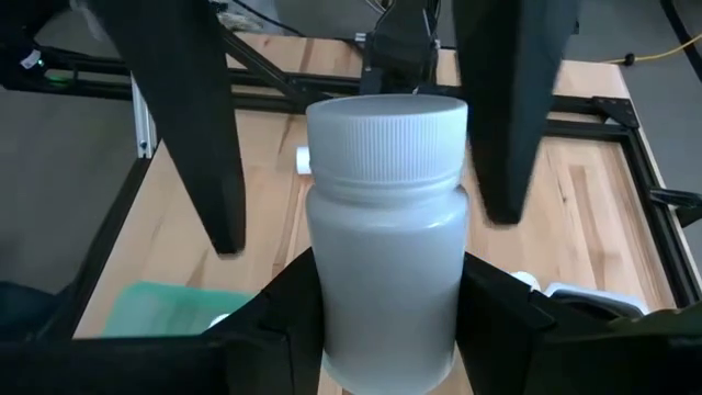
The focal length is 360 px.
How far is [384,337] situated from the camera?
8.1 cm

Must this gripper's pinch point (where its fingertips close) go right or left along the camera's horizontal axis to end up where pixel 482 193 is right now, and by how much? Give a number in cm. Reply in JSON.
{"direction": "right", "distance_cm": 2.1}

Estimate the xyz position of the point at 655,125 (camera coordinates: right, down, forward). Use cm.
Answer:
(143.3, -34.9, 168.7)

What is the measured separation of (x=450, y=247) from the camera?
7.7 cm

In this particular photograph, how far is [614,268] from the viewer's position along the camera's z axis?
0.46 meters

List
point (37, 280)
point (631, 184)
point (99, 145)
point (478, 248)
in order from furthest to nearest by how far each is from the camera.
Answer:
point (99, 145)
point (37, 280)
point (631, 184)
point (478, 248)

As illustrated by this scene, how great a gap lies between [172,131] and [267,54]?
0.64 m

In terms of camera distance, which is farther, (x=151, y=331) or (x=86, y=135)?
(x=86, y=135)

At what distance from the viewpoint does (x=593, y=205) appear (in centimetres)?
50.6

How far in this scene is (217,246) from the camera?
0.253ft

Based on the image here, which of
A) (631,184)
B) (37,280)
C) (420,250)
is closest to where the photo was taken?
(420,250)

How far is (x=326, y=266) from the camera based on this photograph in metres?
0.08

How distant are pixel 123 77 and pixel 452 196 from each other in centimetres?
69.3

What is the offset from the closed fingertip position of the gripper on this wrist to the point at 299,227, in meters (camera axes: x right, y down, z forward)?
(-0.088, 0.021, 0.372)

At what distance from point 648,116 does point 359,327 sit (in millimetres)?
2206

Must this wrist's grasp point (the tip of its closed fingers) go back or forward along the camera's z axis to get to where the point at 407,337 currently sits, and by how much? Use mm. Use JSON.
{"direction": "back", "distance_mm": 27}

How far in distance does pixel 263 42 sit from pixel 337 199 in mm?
675

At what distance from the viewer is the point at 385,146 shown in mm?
67

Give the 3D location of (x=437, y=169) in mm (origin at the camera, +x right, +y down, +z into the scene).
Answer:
(16, -6, 71)

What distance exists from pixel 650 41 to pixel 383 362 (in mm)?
2683

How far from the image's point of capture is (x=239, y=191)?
0.277 ft

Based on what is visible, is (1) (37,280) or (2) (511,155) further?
(1) (37,280)

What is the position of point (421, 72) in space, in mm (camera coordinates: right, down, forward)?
(90, -175, 495)

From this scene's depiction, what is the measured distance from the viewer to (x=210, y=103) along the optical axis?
2.96 inches

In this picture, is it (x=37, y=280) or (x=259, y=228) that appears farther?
(x=37, y=280)

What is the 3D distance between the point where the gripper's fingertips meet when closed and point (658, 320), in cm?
21.5

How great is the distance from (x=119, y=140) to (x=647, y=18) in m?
2.96
